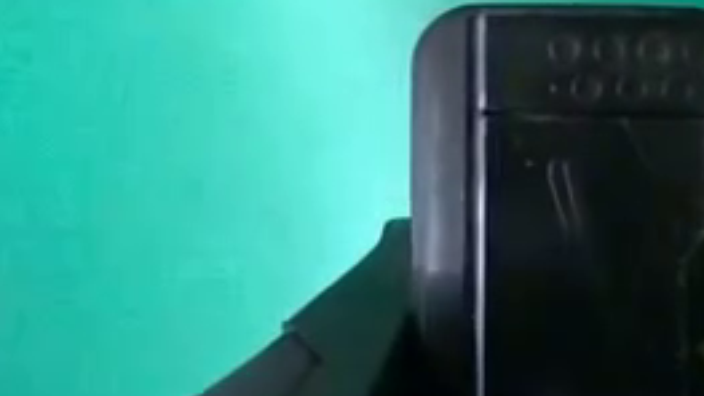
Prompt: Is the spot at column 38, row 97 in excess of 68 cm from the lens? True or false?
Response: False.

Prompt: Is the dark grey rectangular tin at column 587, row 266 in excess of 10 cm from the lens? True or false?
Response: False.

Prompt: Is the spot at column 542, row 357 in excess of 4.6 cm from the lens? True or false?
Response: True.

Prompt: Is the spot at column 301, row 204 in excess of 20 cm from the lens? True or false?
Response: True.

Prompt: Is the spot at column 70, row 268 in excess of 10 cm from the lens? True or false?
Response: True.

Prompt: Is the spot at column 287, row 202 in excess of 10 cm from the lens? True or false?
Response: True.

